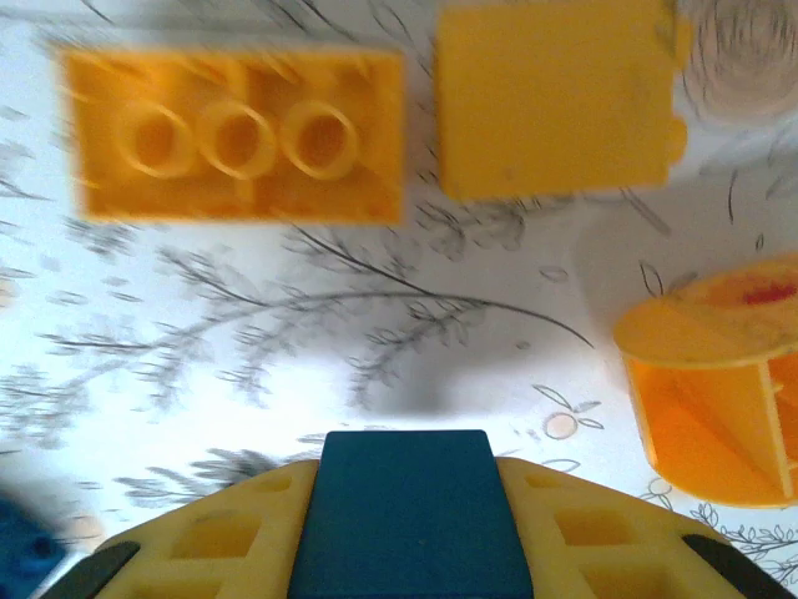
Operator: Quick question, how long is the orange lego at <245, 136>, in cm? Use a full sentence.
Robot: The physical length of the orange lego at <245, 136> comes to roughly 6.2cm.
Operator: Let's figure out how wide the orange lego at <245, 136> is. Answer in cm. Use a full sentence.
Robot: The span of the orange lego at <245, 136> from edge to edge is 3.0cm.
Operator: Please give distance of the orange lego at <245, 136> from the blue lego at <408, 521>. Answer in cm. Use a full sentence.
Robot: In the real scene, the orange lego at <245, 136> and the blue lego at <408, 521> are separated by 7.6cm, point to point.
